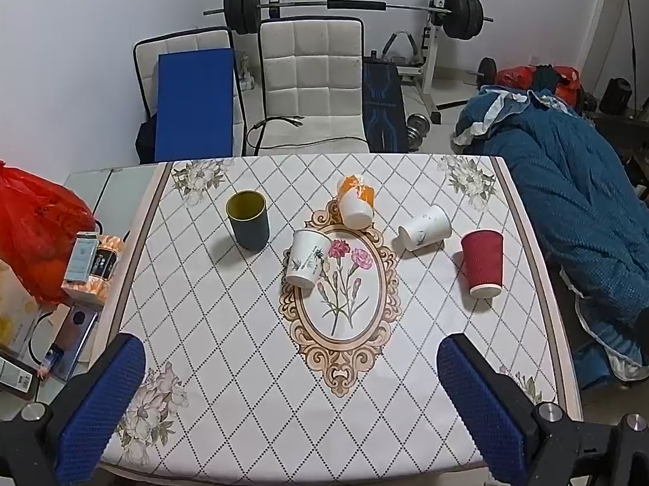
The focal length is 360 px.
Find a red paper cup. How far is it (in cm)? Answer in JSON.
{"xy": [482, 246], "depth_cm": 59.8}
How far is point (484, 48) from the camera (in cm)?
216.6
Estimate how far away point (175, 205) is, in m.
0.803
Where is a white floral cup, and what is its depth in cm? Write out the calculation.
Location: (310, 246)
Edge pixels: (297, 286), (314, 230)
Size in pixels = sqrt((314 - 297)^2 + (286 - 230)^2) = 59 px
Actual size: about 10.5 cm
Depth = focal length * actual size / size in pixels = 360 * 10.5 / 59 = 64.1 cm
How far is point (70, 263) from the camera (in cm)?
63.6
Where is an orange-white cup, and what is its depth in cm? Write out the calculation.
Location: (355, 196)
Edge pixels: (353, 229), (356, 177)
Size in pixels = sqrt((356 - 353)^2 + (229 - 177)^2) = 52 px
Actual size: about 10.5 cm
Depth = focal length * actual size / size in pixels = 360 * 10.5 / 52 = 72.7 cm
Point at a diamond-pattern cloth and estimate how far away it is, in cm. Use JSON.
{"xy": [258, 420], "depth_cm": 51.5}
